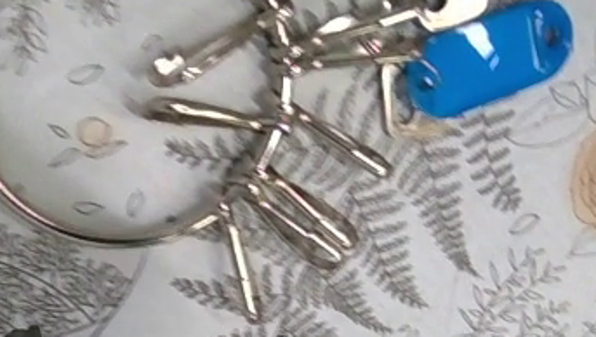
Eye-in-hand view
Operator: Say how much deeper pixel [544, 311] sits than pixel [59, 191].
A) 6.3 cm
B) 3.3 cm
C) 22.9 cm
D) 12.0 cm
Robot: A
Operator: Say how much deeper pixel [506, 75] sits than pixel [2, 228].
A) 1.8 cm
B) 3.5 cm
C) 12.8 cm
D) 6.7 cm
Robot: B
Operator: Say how much deeper pixel [520, 212] sits than pixel [32, 297].
A) 0.5 cm
B) 2.2 cm
C) 1.0 cm
D) 4.8 cm
Robot: D
Operator: Please verify whether the lens is less than 30 cm from pixel [80, 174].
A) Yes
B) No
Robot: A
Operator: Based on this photo, what's the distance between pixel [32, 297] and pixel [2, 228]?
A) 1.0 cm
B) 4.2 cm
C) 2.0 cm
D) 8.8 cm
Robot: C
Operator: How far from pixel [80, 174] is pixel [544, 311]?
A) 15.0 cm
B) 9.5 cm
Robot: A
